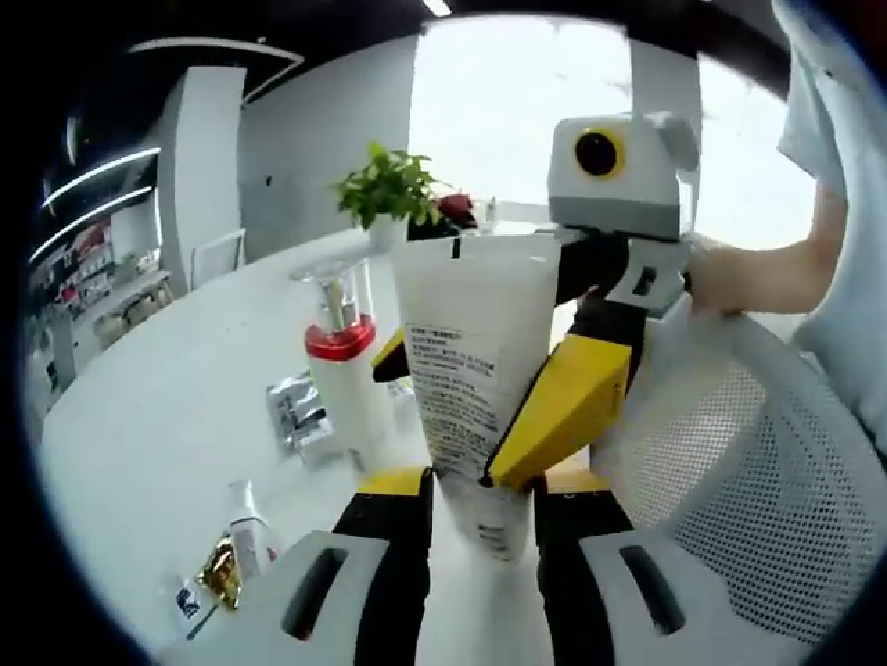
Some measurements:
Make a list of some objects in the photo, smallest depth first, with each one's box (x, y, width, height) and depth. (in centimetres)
clear bottle with red collar: [305, 259, 90, 217]; 14.7 cm
silver foil packet: [267, 372, 66, 89]; 24.9 cm
green potted plant: [334, 142, 105, 109]; 80.0 cm

